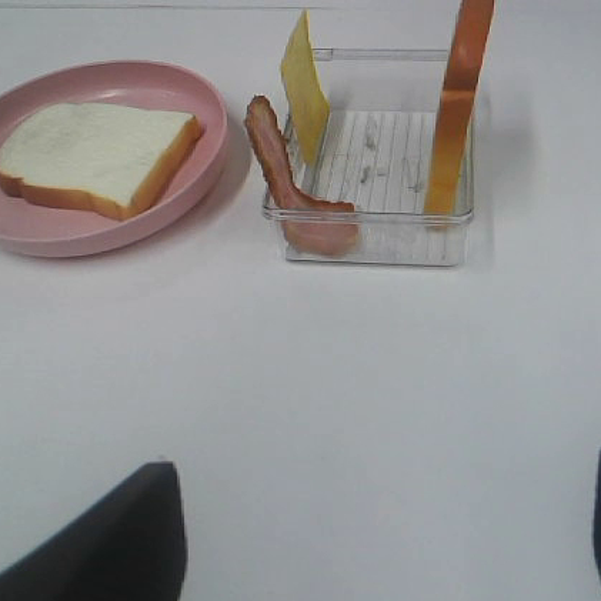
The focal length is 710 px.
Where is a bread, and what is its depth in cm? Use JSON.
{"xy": [103, 157], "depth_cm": 51.5}
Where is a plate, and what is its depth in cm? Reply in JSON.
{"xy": [14, 224], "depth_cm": 50.2}
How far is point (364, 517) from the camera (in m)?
0.363
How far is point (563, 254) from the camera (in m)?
0.476
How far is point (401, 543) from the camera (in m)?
0.354
